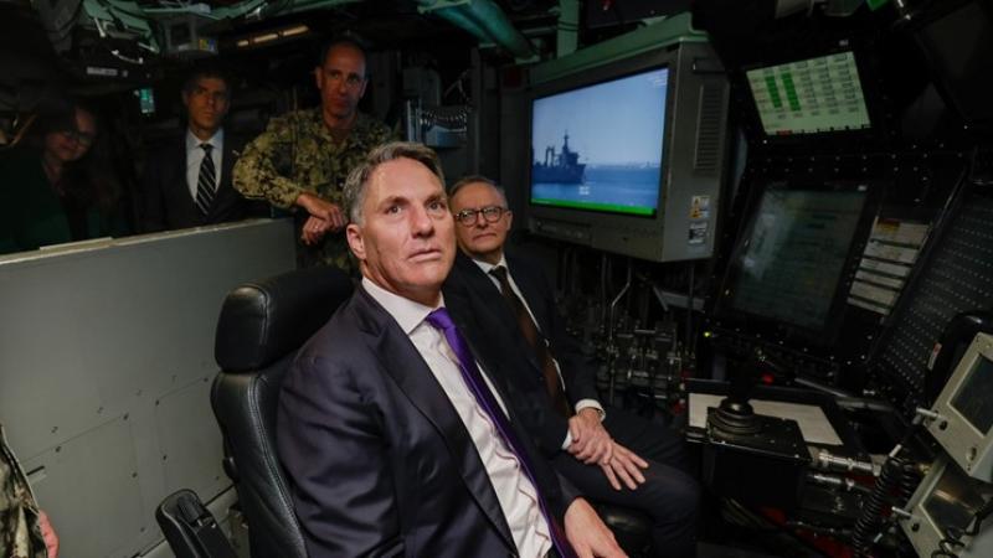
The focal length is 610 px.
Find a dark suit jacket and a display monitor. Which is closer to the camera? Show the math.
Dark suit jacket: pixel (520, 350), depth ≈ 144.0 cm
Display monitor: pixel (631, 151), depth ≈ 180.0 cm
Comparison: 144.0 < 180.0
Answer: dark suit jacket
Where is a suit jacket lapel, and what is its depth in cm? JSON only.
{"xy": [431, 404], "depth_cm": 98.7}
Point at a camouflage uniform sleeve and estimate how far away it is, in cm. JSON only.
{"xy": [267, 166], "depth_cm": 160.8}
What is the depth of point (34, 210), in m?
1.287
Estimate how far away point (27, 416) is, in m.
1.041
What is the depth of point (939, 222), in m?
1.219
